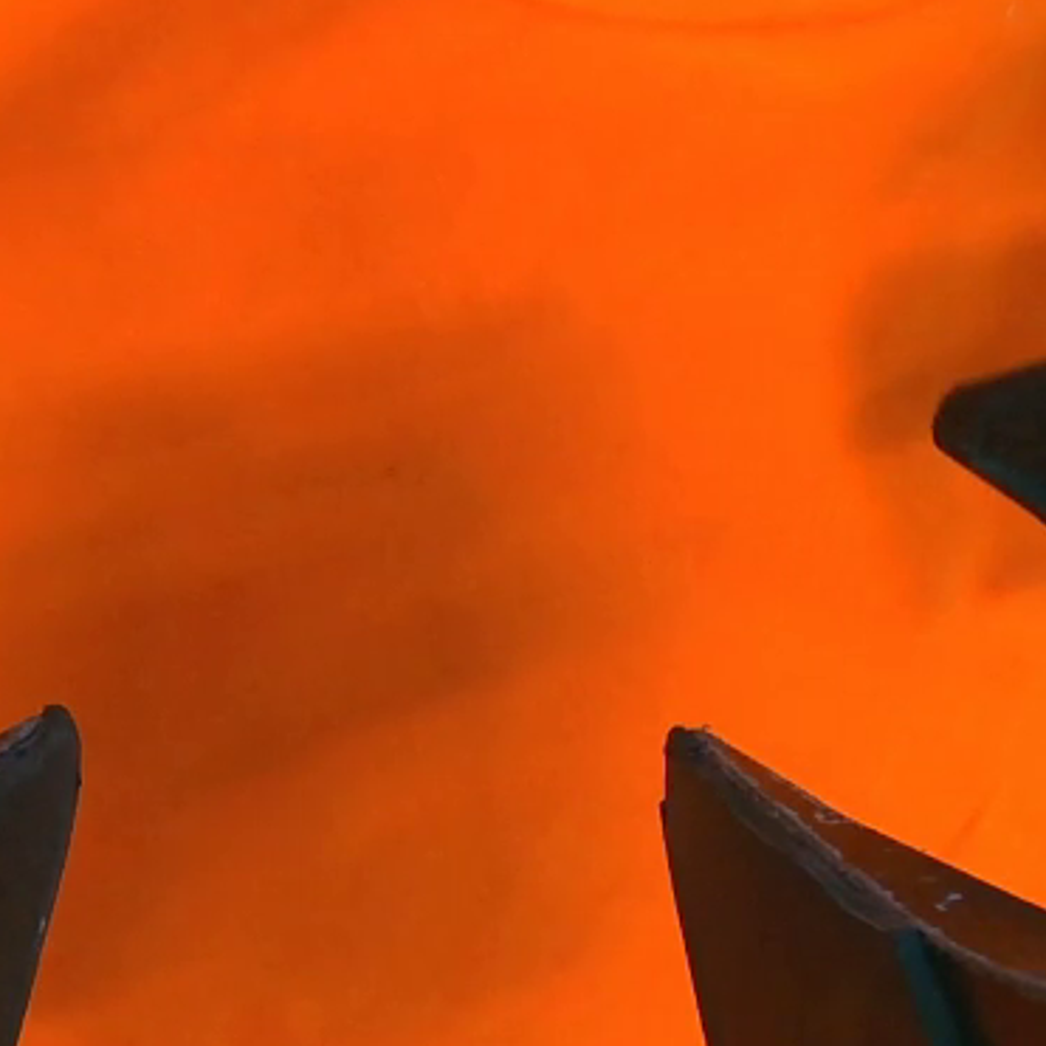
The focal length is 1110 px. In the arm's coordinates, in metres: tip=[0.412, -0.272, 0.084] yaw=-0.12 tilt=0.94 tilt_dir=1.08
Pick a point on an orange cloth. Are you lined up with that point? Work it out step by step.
Orange cloth: at (373, 367)
Where the gripper would land if lowered straight down: (226, 700)
Offset right in the image ~ 0.028 m
Offset up in the image ~ 0.064 m
Image right, in the arm's axes = (cos(yaw), sin(yaw)) = (cos(-0.12), sin(-0.12)) = (0.993, -0.120)
Image up, in the arm's axes = (-sin(yaw), cos(yaw)) = (0.120, 0.993)
Move = offset right * image right + offset up * image up = 0.028 * (0.993, -0.120) + 0.064 * (0.120, 0.993) = (0.035, 0.060) m
Target = tip + move = (0.412, -0.272) + (0.035, 0.060) = (0.447, -0.212) m
Distance to move = sqrt(0.035**2 + 0.060**2) = 0.069 m
Lined up (within 0.02 m)? 0.069 >= 0.02, so no
